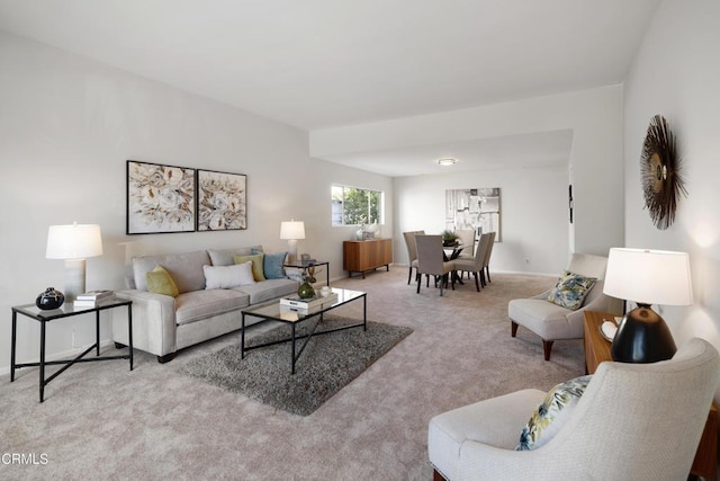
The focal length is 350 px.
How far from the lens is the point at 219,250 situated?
4.17 m

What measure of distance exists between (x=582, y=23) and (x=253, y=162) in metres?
3.91

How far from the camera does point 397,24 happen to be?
2619mm

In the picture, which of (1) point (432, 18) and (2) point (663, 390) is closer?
(2) point (663, 390)

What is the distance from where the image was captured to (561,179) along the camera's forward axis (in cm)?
696

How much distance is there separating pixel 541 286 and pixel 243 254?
4939 mm

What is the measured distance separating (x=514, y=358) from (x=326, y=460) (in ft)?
6.39

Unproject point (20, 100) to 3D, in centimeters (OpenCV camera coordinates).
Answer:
(-269, -111, 279)

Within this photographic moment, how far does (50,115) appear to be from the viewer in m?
2.95

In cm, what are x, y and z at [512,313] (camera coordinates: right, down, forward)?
(148, 71, 342)

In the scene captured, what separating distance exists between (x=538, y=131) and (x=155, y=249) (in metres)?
4.59

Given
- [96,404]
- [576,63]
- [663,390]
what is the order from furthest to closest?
[576,63] > [96,404] > [663,390]

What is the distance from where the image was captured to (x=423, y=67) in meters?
3.34

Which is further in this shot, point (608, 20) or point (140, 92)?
point (140, 92)

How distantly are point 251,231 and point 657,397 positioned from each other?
15.2ft

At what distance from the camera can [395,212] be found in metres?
9.01

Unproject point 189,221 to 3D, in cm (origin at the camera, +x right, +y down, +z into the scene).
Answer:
(-199, -22, 409)

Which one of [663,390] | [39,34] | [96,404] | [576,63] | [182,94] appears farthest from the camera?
[182,94]

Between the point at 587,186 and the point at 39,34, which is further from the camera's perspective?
the point at 587,186

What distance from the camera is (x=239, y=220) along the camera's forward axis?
4.68 m

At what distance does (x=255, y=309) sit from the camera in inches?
123

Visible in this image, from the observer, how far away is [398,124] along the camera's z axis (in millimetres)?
5105

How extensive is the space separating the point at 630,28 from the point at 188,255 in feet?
14.7
